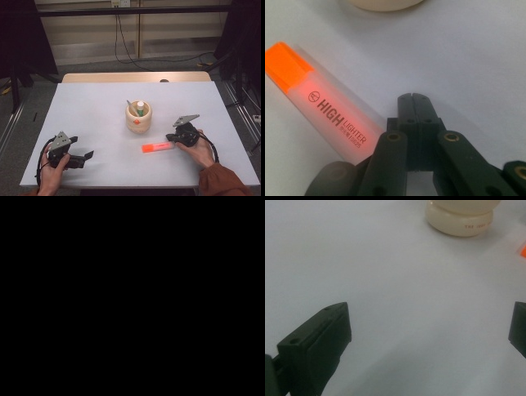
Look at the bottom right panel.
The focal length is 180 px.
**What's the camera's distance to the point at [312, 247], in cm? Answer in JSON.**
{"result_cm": 22.9}

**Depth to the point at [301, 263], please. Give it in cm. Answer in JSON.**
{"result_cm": 20.9}

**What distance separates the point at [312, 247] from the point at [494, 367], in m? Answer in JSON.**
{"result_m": 0.237}

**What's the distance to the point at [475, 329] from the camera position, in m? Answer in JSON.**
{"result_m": 0.154}

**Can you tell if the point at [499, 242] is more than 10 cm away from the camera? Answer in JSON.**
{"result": true}

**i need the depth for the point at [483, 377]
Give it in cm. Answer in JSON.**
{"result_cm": 12.8}

